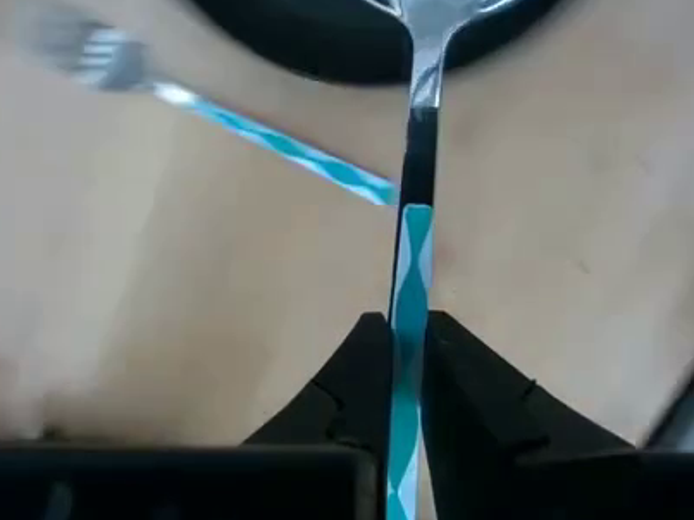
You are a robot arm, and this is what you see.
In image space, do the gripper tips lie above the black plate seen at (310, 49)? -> no
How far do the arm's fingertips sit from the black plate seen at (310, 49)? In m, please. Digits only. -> 0.218
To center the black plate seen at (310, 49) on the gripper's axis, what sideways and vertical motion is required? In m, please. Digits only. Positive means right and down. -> [-0.032, -0.052]
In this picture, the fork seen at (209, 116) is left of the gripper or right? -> left
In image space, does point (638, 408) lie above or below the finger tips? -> below
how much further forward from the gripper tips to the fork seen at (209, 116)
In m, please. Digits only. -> 0.205
